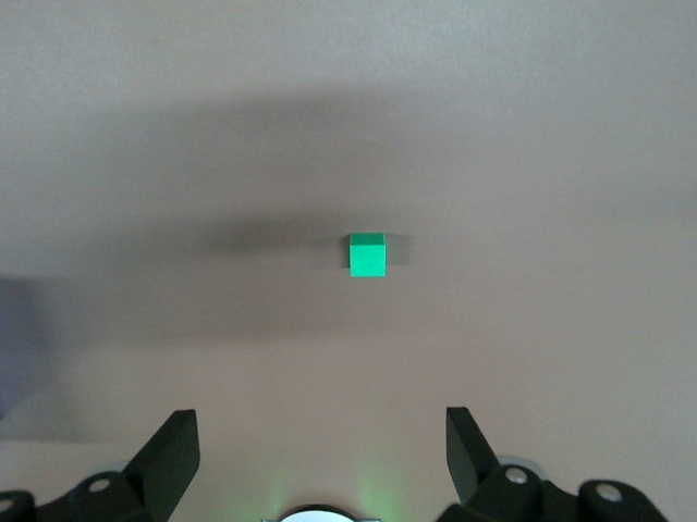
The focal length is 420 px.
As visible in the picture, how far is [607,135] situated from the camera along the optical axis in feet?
1.300

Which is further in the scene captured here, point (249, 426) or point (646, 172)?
point (249, 426)

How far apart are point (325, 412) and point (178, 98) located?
414mm

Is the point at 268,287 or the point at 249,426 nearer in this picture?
the point at 268,287

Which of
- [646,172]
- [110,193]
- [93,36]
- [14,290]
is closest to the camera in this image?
[93,36]

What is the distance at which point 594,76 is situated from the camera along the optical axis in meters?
0.375

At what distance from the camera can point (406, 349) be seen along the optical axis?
512mm

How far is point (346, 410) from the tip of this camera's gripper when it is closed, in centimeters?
41.8

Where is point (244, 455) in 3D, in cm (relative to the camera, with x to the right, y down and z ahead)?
(-15.4, 27.8, 60.4)

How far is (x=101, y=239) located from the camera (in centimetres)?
46.4

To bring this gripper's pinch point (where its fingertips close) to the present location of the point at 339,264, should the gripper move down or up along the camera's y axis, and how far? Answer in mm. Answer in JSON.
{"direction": "up", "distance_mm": 57}

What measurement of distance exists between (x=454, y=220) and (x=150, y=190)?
0.318 meters

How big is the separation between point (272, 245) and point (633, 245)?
38.5 cm

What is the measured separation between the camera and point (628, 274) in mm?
457

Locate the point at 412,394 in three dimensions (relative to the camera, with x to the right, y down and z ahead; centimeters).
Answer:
(7.8, 17.0, 54.2)

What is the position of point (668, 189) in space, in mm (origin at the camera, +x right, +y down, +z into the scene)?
(315, -73, 415)

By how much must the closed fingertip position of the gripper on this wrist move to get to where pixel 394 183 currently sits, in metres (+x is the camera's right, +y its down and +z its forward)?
(0.055, -0.140, 0.261)

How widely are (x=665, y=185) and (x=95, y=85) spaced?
1.843ft

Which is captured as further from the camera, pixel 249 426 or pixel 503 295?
pixel 249 426

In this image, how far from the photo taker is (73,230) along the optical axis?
460 mm

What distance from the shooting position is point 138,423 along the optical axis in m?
0.585

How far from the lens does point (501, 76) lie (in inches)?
14.88

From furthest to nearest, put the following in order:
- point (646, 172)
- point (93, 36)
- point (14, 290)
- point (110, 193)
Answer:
point (14, 290)
point (110, 193)
point (646, 172)
point (93, 36)

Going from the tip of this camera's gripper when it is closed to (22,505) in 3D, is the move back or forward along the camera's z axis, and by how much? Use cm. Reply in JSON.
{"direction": "back", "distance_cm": 6.8}

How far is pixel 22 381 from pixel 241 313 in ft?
1.086

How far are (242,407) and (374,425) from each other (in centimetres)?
17.9

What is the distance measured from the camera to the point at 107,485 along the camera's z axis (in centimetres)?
10.3
